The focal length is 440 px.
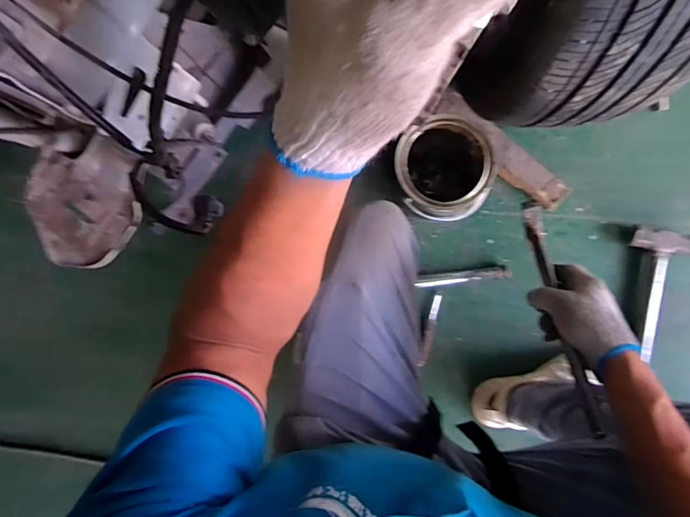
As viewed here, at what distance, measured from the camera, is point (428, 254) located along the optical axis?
2.847ft

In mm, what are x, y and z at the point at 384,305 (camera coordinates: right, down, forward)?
(53, 63, 589)

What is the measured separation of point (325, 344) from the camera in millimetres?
562

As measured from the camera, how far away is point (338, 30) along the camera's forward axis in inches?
5.58

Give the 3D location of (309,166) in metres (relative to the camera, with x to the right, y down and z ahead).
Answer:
(-0.016, -0.041, 0.196)

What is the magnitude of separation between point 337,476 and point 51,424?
3.007 ft

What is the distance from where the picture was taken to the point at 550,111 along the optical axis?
1.830 ft

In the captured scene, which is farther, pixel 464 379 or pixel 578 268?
pixel 464 379

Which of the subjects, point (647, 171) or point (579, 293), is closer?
point (579, 293)

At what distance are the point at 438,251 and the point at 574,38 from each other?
476 mm

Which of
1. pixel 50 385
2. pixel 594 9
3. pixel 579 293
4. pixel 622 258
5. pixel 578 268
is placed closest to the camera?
pixel 594 9

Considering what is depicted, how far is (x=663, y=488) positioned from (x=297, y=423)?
1.200 feet

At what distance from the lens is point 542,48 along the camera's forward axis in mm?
472

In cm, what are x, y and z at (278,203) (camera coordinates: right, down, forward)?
(-3.4, -2.8, 22.6)

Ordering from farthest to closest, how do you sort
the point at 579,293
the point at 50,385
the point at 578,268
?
the point at 50,385 > the point at 578,268 > the point at 579,293

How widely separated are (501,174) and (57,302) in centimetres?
94.2

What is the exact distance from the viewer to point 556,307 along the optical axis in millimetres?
500

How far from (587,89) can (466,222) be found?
0.40 meters

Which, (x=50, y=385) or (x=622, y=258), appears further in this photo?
(x=50, y=385)

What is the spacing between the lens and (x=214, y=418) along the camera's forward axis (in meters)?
0.27

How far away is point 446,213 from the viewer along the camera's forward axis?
75.3cm

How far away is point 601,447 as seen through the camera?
1.610 ft

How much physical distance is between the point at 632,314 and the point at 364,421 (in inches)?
24.33
